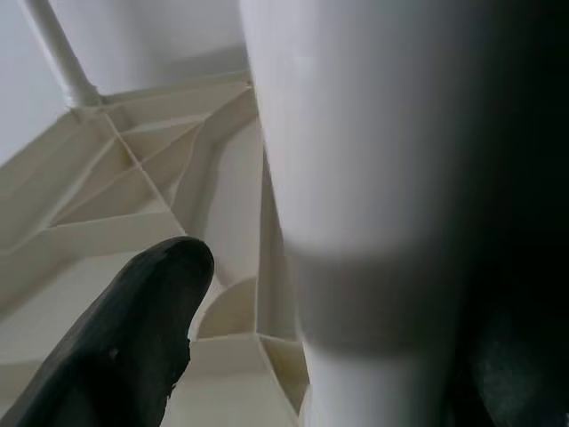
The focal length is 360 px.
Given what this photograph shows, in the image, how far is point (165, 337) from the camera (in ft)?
0.226

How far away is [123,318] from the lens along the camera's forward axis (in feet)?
0.202

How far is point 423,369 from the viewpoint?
2.74 inches

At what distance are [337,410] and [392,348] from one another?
0.082ft

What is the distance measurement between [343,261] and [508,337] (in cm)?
3.2

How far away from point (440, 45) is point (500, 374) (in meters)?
0.055

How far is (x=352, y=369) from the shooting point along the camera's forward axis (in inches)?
2.77

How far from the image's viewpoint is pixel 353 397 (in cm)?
7.5

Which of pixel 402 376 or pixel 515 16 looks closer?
pixel 515 16

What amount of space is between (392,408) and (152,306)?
0.053 meters

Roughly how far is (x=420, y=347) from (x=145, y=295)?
52 millimetres

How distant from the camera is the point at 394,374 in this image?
69mm

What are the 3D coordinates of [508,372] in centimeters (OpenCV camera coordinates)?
(3.8, 2.8, 6.1)

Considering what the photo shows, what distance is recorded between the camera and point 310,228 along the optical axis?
0.200 ft

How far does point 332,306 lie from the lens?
0.213 ft

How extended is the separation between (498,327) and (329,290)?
0.031 m

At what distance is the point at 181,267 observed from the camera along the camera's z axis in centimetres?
8.0

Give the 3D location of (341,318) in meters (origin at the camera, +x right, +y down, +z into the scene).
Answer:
(0.011, 0.020, 0.065)

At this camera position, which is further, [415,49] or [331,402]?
[331,402]

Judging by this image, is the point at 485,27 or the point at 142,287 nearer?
the point at 485,27

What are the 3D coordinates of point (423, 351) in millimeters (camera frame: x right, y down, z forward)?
(26, 27, 67)
